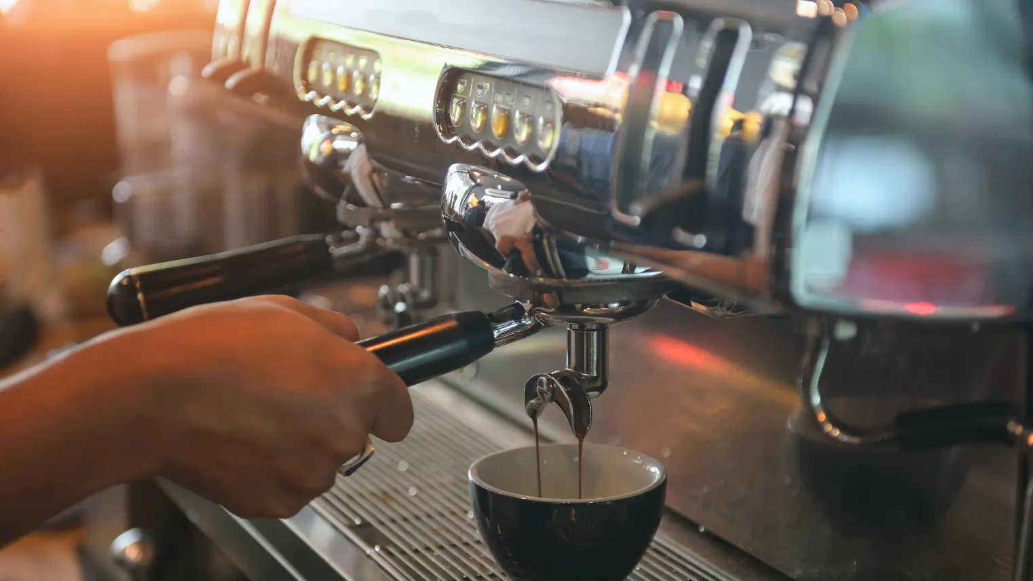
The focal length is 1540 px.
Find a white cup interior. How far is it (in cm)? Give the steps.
Location: (563, 472)
Edges: (470, 472), (664, 472)
Size in the image = 664 - 470 = 194 px
Actual size ≈ 8.7 cm
Depth = focal length · actual size / size in the image = 1540 · 8.7 / 194 = 69.1 cm
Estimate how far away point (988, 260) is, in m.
0.470
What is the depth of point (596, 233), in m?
0.546
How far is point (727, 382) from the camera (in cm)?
71.6
